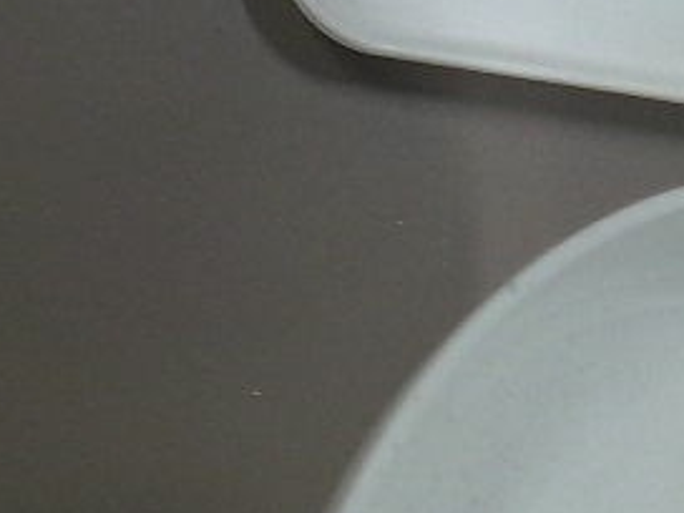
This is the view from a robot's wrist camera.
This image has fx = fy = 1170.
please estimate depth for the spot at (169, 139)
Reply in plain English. From the look of it, the spot at (169, 139) is 31.1 cm from the camera.
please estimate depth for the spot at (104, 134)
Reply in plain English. From the look of it, the spot at (104, 134) is 30.4 cm from the camera.
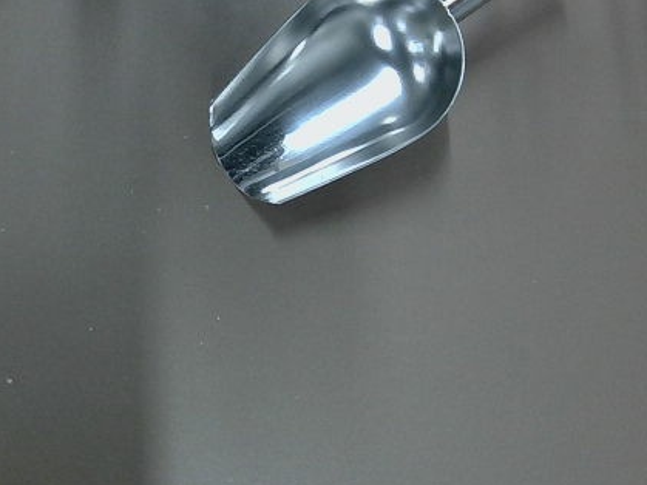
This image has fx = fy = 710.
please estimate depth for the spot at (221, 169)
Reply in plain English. From the look of it, the spot at (221, 169) is 40.3 cm from the camera.
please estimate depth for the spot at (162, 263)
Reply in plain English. From the look of it, the spot at (162, 263) is 39.6 cm from the camera.
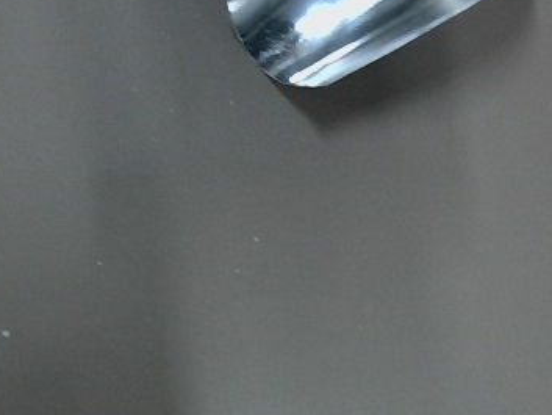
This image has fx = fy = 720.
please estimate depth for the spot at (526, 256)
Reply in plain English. From the look of it, the spot at (526, 256) is 32.3 cm from the camera.
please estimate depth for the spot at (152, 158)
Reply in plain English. From the look of it, the spot at (152, 158) is 32.6 cm from the camera.
